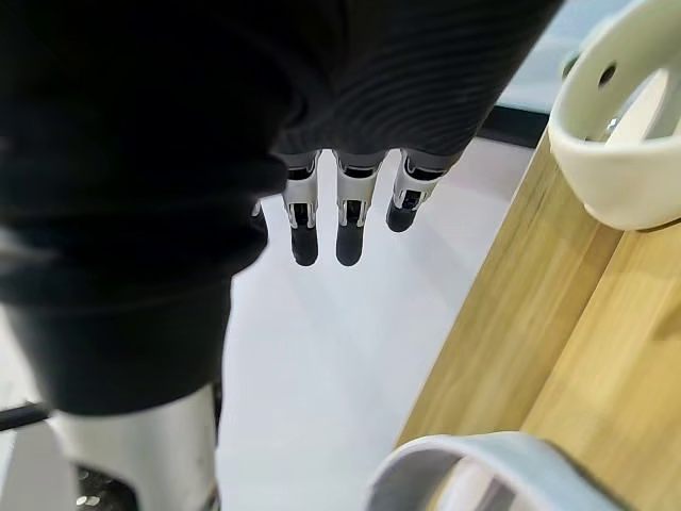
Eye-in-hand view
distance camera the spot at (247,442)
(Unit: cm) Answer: 41.1 centimetres
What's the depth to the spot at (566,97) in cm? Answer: 14.4 centimetres
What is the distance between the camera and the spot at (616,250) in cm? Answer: 16.1 centimetres
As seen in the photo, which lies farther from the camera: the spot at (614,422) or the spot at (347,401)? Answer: the spot at (347,401)
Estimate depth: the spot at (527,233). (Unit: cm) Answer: 23.8 centimetres
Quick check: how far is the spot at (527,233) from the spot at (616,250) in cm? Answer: 7.8 centimetres
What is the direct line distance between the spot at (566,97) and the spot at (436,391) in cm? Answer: 21.9 centimetres
